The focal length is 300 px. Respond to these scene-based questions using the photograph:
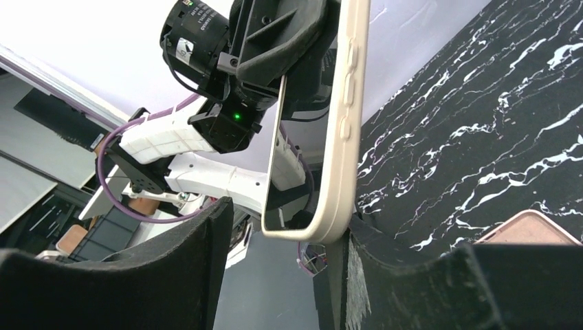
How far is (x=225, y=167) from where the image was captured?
49.7 centimetres

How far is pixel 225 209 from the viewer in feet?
0.423

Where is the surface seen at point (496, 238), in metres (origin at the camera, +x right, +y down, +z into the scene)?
(0.218, 0.075, 0.316)

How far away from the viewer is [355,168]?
10.0 centimetres

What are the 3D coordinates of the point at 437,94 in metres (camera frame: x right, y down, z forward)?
(0.267, -0.135, 0.544)

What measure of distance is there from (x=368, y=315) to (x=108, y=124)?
0.799 metres

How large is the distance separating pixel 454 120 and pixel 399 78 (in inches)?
9.43

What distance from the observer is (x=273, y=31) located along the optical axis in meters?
0.168

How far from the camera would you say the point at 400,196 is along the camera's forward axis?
47.2cm

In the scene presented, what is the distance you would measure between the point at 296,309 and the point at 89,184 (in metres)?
2.967

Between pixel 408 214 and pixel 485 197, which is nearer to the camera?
pixel 485 197

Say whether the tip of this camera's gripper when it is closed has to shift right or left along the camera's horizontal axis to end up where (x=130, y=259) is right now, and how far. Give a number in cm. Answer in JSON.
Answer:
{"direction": "left", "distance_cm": 3.0}

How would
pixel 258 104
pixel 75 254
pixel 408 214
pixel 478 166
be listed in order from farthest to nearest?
1. pixel 75 254
2. pixel 408 214
3. pixel 478 166
4. pixel 258 104

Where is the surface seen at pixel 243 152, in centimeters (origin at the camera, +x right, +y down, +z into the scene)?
(-12.5, -4.1, 77.5)

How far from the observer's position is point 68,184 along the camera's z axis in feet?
8.860

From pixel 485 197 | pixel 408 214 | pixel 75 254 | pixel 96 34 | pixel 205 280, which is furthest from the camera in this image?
pixel 75 254

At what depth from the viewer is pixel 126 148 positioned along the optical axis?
1.474 feet

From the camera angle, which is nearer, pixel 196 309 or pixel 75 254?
pixel 196 309

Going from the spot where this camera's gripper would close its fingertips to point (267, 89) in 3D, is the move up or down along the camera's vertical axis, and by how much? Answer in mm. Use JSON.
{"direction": "up", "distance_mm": 68}

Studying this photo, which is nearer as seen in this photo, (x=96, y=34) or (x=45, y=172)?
(x=96, y=34)

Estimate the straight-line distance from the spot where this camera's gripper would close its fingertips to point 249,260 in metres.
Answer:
0.689

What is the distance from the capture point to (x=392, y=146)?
56.7 centimetres

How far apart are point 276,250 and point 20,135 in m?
3.160

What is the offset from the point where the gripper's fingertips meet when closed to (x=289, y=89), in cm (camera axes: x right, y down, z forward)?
(0.7, -6.0, 1.1)

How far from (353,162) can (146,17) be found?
679 millimetres

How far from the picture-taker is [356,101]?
0.103m
